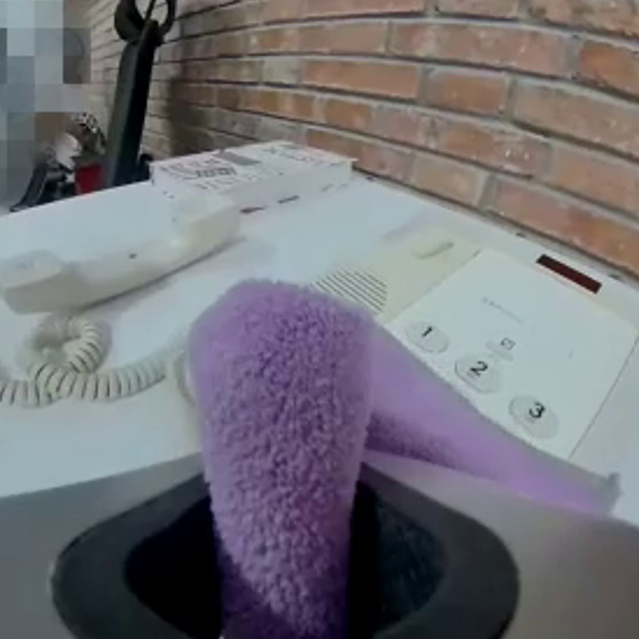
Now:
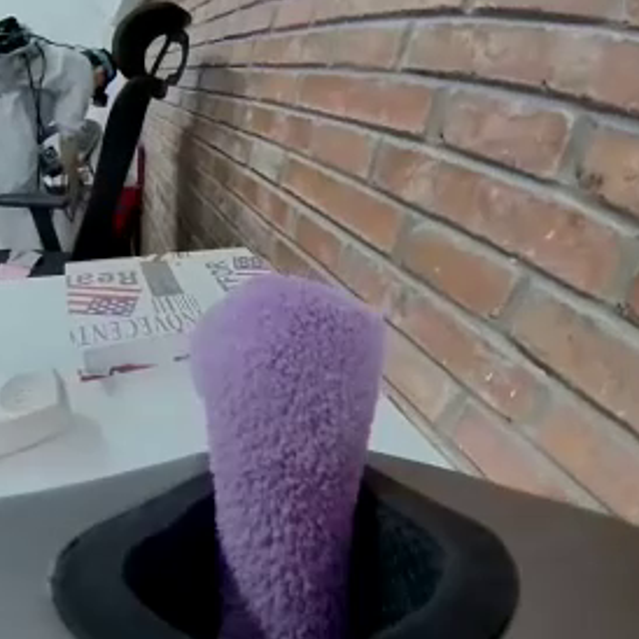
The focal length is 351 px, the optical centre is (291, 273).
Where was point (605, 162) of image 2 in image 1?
[543, 0]
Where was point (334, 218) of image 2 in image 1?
[361, 90]
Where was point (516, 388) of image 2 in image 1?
[528, 152]
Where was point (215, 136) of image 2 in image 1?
[215, 71]
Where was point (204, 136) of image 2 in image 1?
[200, 76]
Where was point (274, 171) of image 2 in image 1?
[291, 76]
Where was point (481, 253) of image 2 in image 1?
[482, 74]
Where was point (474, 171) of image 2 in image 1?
[465, 24]
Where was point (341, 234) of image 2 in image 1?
[370, 100]
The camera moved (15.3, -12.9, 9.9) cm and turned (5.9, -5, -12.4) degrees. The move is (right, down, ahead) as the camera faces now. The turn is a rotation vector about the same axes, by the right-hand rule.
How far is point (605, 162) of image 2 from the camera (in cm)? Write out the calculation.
In image 1: (543, 0)
Lens distortion: too large to triangulate
Estimated depth ≈ 17.7 cm
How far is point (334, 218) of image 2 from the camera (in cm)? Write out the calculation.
In image 1: (361, 90)
Lens distortion: too large to triangulate
Estimated depth ≈ 41.7 cm
